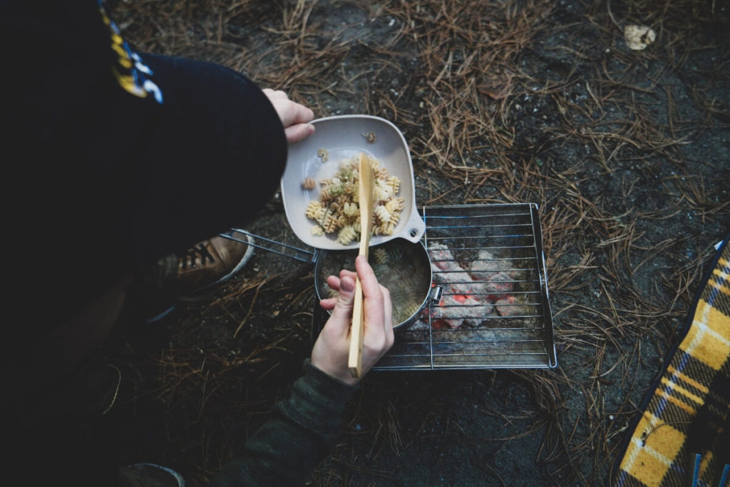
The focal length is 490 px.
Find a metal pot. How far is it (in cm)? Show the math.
Location: (389, 273)
Edges: (316, 260), (440, 287)
Apparent size = √((440 − 316)² + (287 − 260)²) = 127 px
Actual size ≈ 17.8 cm
Distance from the camera = focal length × actual size ÷ apparent size = 490 × 17.8 ÷ 127 = 68.7 cm
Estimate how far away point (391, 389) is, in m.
0.757
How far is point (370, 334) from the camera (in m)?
0.534
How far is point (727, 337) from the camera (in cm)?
73.3
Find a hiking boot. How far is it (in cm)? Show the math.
Location: (187, 276)
Edges: (128, 306), (252, 238)
Apparent size = √((252 − 128)² + (306 − 238)²) = 141 px
Actual size ≈ 22.8 cm
Distance from the camera = focal length × actual size ÷ apparent size = 490 × 22.8 ÷ 141 = 79.2 cm
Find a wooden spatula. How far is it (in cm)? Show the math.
Location: (365, 244)
Edges: (354, 376), (367, 159)
Apparent size = √((367 − 354)² + (376 − 159)²) = 217 px
Actual size ≈ 26.0 cm
Distance from the camera = focal length × actual size ÷ apparent size = 490 × 26.0 ÷ 217 = 58.7 cm
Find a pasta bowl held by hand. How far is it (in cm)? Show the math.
Location: (329, 167)
Edges: (281, 187), (413, 176)
Apparent size = √((413 − 281)² + (187 − 176)²) = 132 px
Actual size ≈ 18.7 cm
Distance from the camera = focal length × actual size ÷ apparent size = 490 × 18.7 ÷ 132 = 69.4 cm
